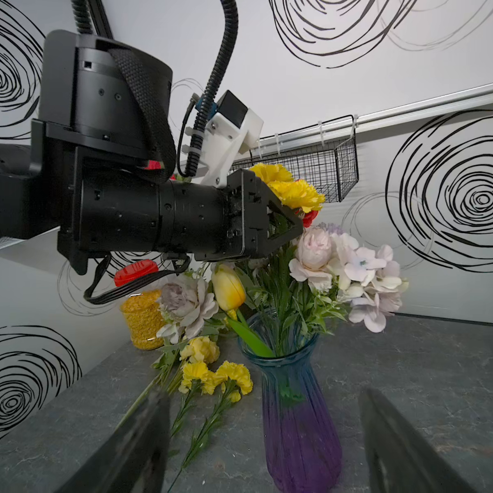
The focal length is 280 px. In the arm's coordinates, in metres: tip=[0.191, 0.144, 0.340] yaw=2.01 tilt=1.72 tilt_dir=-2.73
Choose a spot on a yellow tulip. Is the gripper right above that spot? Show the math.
Yellow tulip: at (229, 289)
Where the gripper would land: below the image
Error right in the image ≈ -0.047 m
Error up in the image ≈ 0.183 m
Image right, in the arm's axes = (cos(yaw), sin(yaw)) = (cos(2.01), sin(2.01)) = (-0.425, 0.905)
Image up, in the arm's axes = (-sin(yaw), cos(yaw)) = (-0.905, -0.425)
Move = error right * image right + error up * image up = -0.047 * (-0.425, 0.905) + 0.183 * (-0.905, -0.425) = (-0.146, -0.120) m
Goal = tip + move = (0.191, 0.144) + (-0.146, -0.120) = (0.045, 0.024) m
Distance to move = sqrt((-0.146)^2 + (-0.120)^2) = 0.189 m
Lined up (within 0.02 m)? 0.189 >= 0.02, so no
